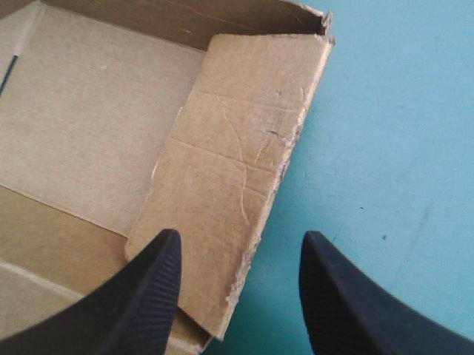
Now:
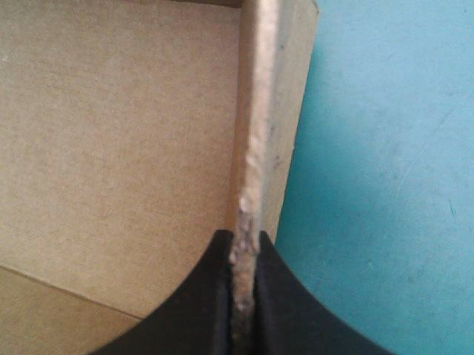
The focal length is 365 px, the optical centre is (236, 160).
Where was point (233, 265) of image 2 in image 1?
on the gripper
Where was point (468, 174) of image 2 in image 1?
[318, 154]
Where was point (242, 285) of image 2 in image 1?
moved
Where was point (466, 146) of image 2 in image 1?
[318, 138]
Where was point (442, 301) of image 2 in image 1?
[295, 228]
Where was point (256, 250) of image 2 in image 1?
on the gripper
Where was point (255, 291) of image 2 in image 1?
on the gripper
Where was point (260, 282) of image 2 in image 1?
on the gripper
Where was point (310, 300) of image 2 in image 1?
on the gripper
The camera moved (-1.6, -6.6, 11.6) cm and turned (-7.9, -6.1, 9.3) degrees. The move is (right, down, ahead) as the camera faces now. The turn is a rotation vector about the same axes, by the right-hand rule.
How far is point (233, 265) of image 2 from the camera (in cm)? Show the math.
Match in image 1: it moves with the camera, so can't triangulate
Depth ≈ 9.5 cm
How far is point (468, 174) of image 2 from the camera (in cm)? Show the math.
Match in image 1: (318, 154)
Lens distortion: small
Corrected for the turn = (318, 154) rotated by (7.9, 6.1, -9.3) degrees = (355, 85)
Shift in x = 355 - 468 = -113 px
Pixels from centre = 355 - 236 = 119 px
Depth = (focal length × move right - pixels from centre × move ahead) / shift = (365 × (-1.6) - 119 × 11.6) / (-113) = (-584 - 1380.4) / (-113) = -1964.4 / (-113) = 17.4 cm
